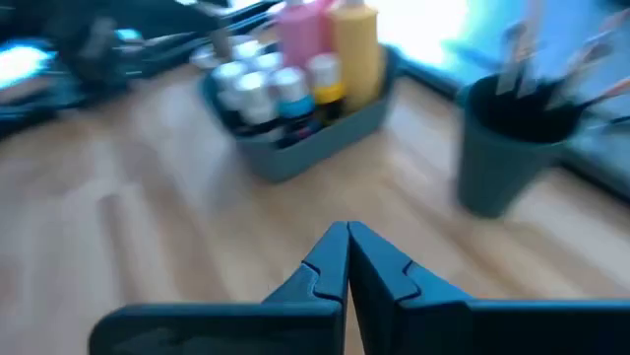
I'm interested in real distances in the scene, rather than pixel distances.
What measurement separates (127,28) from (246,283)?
0.830 ft

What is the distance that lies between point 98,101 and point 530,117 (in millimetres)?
576

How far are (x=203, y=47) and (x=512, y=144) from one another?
50.4 cm

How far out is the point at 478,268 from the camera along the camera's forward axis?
26.3 centimetres

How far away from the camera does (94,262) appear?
313 mm

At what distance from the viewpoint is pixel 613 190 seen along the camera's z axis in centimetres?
28.2

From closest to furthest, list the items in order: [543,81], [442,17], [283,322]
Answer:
[283,322] → [543,81] → [442,17]

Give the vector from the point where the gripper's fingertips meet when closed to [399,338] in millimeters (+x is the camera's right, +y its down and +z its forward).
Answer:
(4, 11, -51)

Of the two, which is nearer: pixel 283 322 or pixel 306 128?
pixel 283 322

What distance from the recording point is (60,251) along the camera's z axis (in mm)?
326

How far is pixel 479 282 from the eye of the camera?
25.6 centimetres

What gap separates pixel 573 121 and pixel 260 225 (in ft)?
0.879

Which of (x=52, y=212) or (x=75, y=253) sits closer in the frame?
(x=75, y=253)

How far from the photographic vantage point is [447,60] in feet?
1.438

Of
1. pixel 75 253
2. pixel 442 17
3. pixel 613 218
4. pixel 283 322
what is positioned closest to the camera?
pixel 283 322

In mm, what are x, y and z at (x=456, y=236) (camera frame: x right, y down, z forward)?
(120, 52, 284)

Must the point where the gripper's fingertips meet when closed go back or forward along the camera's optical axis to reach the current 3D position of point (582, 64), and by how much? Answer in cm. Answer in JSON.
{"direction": "forward", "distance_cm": 9.9}

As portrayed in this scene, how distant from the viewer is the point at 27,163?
425 mm

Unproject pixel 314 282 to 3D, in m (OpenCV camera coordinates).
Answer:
(-0.001, 0.021, 0.065)

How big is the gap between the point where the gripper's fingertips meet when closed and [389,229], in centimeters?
19.7

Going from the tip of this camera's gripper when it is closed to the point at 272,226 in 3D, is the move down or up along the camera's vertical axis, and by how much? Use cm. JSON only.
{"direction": "down", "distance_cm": 2.9}

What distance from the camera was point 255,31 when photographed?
22.76 inches

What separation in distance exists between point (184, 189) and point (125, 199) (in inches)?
2.73

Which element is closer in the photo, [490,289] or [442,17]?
[490,289]

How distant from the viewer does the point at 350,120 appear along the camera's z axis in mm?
333

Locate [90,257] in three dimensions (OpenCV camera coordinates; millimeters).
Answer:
(-233, 80, 318)

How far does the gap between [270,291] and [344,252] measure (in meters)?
0.215
